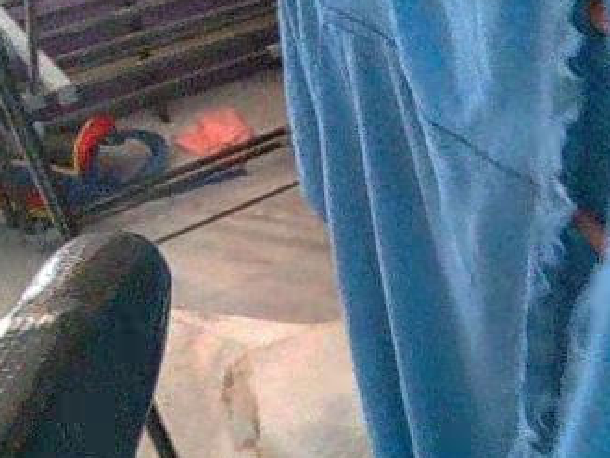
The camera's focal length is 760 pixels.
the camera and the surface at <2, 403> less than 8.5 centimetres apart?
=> yes
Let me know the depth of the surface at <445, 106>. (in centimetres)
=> 26.1 centimetres
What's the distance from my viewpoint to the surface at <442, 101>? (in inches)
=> 10.3 inches
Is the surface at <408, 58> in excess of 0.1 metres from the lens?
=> yes
